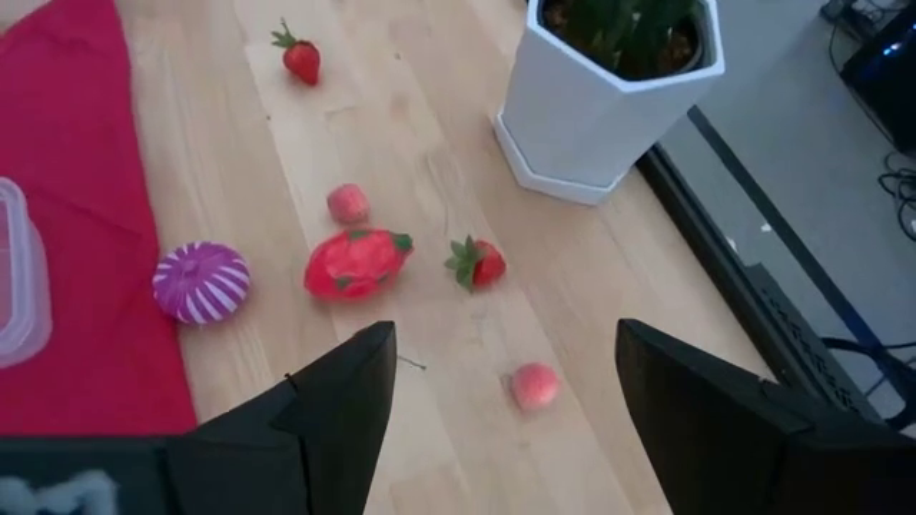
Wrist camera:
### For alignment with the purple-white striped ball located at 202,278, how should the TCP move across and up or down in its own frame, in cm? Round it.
You'd move 17cm to the left and 5cm down.

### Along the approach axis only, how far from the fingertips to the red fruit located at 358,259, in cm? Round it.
Roughly 19cm ahead of the tips.

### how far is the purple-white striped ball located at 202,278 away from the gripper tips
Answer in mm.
The purple-white striped ball located at 202,278 is 243mm away.

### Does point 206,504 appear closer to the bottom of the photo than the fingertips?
Yep.

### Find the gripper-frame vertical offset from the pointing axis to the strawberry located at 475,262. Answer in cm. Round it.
The gripper should go 6cm down.

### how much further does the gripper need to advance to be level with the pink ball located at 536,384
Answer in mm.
163mm or so.

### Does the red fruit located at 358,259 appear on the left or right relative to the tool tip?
Easy: left.

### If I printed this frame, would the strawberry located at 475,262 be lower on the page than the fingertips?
Nope.

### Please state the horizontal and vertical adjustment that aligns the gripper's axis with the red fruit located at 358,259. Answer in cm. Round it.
It's 8cm to the left and 5cm down.

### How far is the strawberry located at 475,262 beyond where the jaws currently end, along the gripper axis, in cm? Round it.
Approximately 22cm.

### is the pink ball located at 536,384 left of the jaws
Nope.

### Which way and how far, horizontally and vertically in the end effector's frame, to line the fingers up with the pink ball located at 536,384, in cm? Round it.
Go 4cm to the right and 13cm down.

